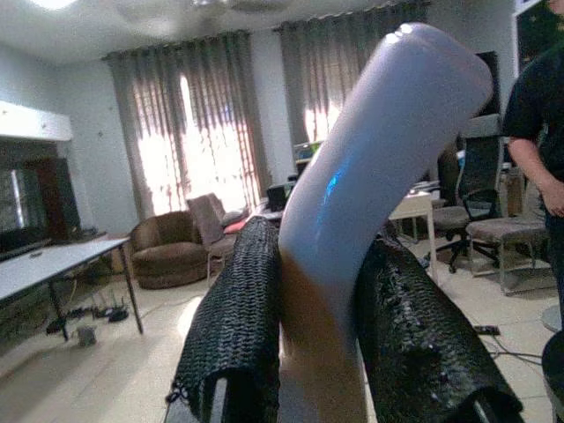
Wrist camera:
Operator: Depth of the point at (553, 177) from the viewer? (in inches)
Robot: That's 38.9 inches.
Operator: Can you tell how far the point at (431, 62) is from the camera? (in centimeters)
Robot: 7.2 centimeters.
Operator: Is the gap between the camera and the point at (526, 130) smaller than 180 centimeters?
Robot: Yes.
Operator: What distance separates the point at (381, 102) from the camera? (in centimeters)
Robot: Looks like 7.7 centimeters.
